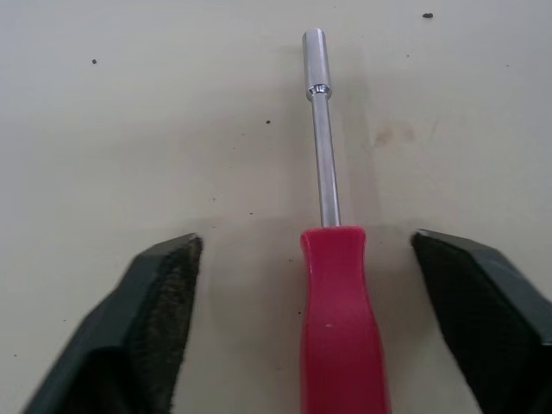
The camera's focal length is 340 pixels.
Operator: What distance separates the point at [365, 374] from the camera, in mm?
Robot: Its depth is about 79 millimeters.
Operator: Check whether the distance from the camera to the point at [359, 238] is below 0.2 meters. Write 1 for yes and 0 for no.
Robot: 1
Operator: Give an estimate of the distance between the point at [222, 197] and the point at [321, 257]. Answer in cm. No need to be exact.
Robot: Straight line: 4 centimeters.
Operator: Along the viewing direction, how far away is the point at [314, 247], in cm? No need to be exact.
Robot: Maybe 9 centimeters.
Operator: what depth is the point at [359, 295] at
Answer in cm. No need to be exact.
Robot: Approximately 9 centimeters.
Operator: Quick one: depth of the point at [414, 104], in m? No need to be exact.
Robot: I'd estimate 0.12 meters.
